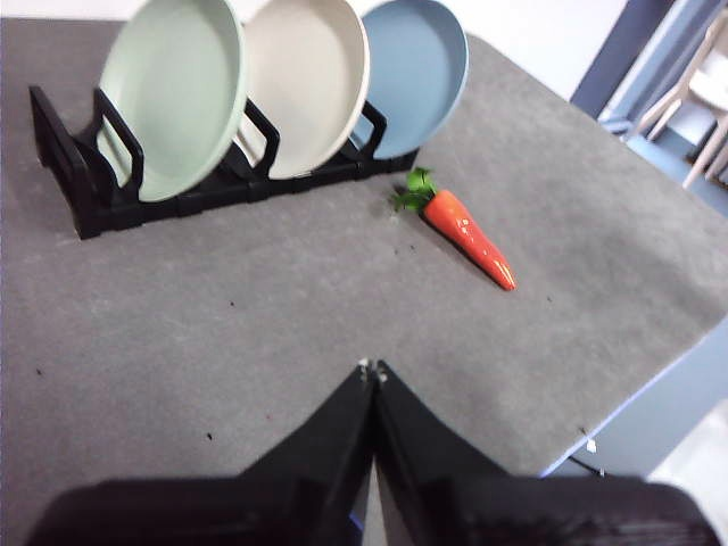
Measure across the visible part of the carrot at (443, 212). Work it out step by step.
Real size: about 14.1 cm
Edge pixels: (407, 186), (505, 258)
Size in the image = sqrt((505 - 407)^2 + (258 - 186)^2) = 122 px
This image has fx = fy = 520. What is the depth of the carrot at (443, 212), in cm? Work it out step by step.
Depth = focal length * real size / size in the image = 520 * 14.1 / 122 = 60.1 cm
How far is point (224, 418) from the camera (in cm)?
37.3
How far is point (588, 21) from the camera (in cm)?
146.5
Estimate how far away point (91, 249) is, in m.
0.440
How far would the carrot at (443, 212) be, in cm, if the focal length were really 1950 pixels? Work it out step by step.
Depth = focal length * real size / size in the image = 1950 * 14.1 / 122 = 225.4 cm
